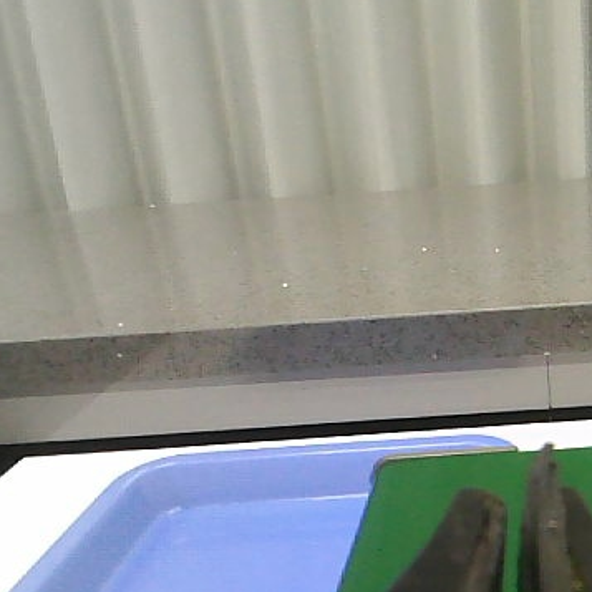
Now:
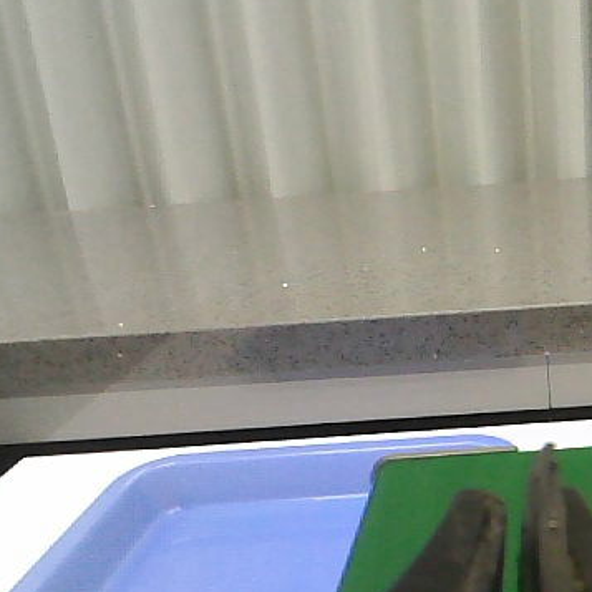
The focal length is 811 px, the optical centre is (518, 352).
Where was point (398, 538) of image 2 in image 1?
[398, 538]
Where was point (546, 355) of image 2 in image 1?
[546, 355]
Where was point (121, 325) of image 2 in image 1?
[121, 325]
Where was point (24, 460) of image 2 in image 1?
[23, 460]
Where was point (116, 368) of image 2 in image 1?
[116, 369]
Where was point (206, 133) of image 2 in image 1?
[206, 133]
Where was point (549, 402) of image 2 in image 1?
[549, 402]
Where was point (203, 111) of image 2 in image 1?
[202, 112]
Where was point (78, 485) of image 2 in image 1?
[78, 485]
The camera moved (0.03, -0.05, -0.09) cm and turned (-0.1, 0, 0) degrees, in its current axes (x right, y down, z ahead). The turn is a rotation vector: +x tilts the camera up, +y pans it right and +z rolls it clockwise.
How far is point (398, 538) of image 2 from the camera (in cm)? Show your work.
Same point in image 1: (398, 538)
Lens distortion: small
Without the rotation = (398, 538) rotated by (0.1, 0, 0) degrees = (398, 537)
Disparity in y = 537 - 538 = -1 px, too small to triangulate
Depth ≈ 37.6 cm
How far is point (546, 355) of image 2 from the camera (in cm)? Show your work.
Same point in image 1: (546, 355)
Lens distortion: small
Without the rotation = (546, 355) rotated by (0.1, 0, 0) degrees = (546, 354)
Disparity in y = 354 - 355 = -1 px, too small to triangulate
Depth ≈ 61.4 cm
